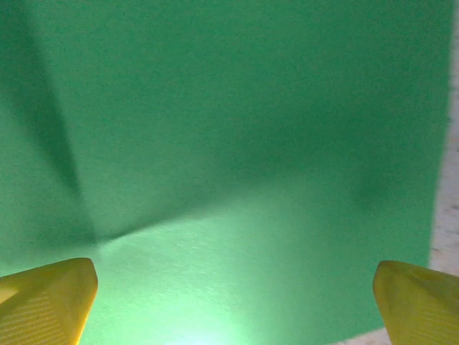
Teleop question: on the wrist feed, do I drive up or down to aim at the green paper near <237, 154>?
up
